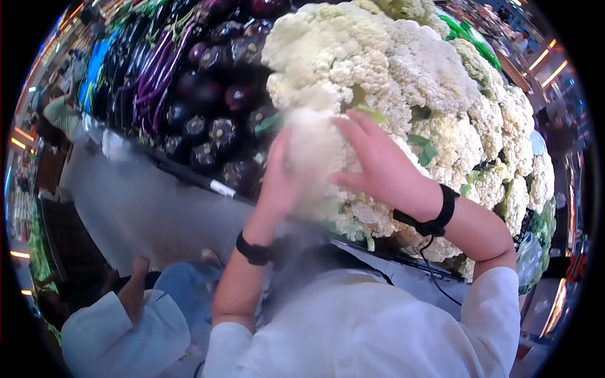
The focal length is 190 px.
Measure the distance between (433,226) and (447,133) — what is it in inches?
10.54

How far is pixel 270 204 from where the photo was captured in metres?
0.29

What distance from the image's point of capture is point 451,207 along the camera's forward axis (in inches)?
7.27

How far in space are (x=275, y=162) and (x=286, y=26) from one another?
23.8 centimetres

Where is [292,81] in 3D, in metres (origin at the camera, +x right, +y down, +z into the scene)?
(-0.014, -0.183, 0.289)

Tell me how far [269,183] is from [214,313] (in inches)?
10.25

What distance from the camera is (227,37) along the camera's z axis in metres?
0.38

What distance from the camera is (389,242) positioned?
0.49m

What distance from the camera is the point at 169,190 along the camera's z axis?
43.44 inches

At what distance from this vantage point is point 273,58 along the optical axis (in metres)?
0.29

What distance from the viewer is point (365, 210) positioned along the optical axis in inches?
14.50

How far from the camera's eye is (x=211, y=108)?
17.69 inches

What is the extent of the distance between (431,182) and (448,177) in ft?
0.73

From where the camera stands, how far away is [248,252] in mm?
283

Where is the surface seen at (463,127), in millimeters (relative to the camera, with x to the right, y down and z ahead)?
(384, -148, 314)

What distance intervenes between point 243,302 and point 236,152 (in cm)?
37.0

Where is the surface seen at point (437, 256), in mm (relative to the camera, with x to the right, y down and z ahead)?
(309, 149, 338)
